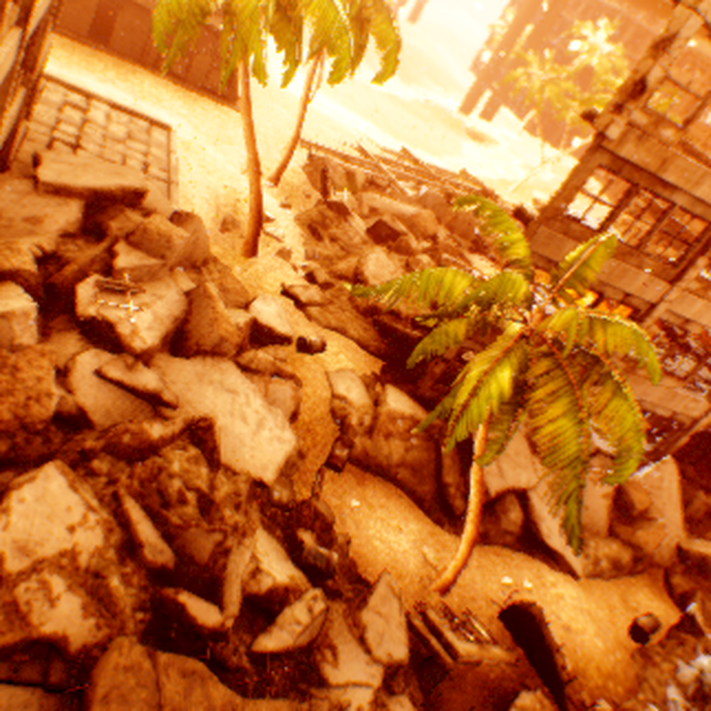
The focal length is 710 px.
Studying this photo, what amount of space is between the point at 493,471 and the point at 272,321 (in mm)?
7375

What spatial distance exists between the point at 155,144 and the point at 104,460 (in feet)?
58.0

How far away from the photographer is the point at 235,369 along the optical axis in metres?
17.5

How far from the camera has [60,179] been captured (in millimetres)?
17727

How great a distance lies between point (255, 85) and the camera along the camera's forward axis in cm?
4280

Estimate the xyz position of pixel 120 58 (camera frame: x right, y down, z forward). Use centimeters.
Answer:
(-1178, -1487, 3394)

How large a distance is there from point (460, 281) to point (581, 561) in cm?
1084

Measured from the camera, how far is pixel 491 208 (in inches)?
527

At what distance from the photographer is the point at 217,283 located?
20.9 meters

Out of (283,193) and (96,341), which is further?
(283,193)

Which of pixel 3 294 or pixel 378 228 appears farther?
pixel 378 228

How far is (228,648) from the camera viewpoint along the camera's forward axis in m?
12.2

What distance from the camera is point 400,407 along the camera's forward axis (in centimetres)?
2001

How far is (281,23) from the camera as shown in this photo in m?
20.7

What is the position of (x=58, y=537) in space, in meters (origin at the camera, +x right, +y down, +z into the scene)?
(-4.92, 2.98, 11.58)

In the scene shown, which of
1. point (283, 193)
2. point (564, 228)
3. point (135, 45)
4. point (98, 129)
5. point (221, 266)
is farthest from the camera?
point (135, 45)

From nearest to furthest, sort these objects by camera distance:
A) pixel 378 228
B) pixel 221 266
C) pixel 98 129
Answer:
pixel 221 266 → pixel 98 129 → pixel 378 228

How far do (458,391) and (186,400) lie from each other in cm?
625

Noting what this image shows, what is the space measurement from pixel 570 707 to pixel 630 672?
10.2 feet

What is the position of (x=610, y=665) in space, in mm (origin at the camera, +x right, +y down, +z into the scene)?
(6158, 7499, 18006)

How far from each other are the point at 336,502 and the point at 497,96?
6964cm

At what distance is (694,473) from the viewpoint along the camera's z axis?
2529 cm

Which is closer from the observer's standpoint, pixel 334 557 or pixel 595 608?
pixel 334 557
